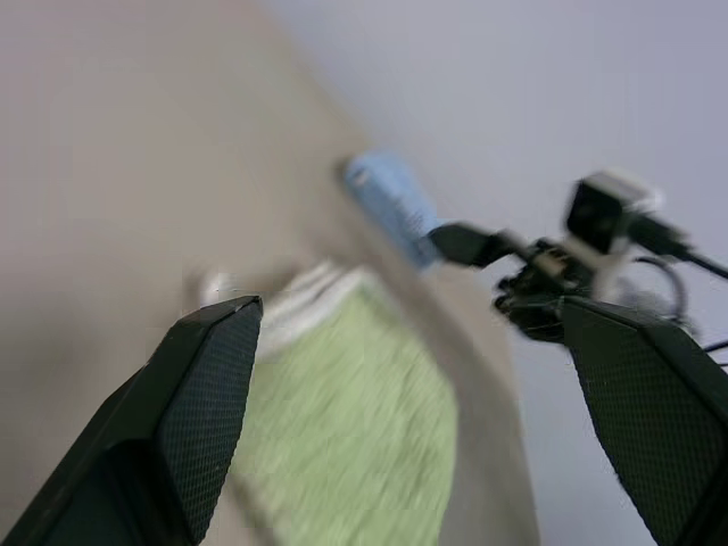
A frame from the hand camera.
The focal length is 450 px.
Input: For the log: distance between the towel @ [352, 443] and the point at [383, 197]? In inches, please.
Output: 11.8 in
Input: For the log: distance between the point at [408, 406] and the point at [515, 250]? In inches, please.
Output: 5.0 in
Input: For the log: distance between the point at [339, 454] and the point at [191, 287]? In inches, please.
Output: 3.9 in
Input: For the log: distance between the point at [507, 238] and the point at [609, 233]? In inches, please.
Output: 2.5 in
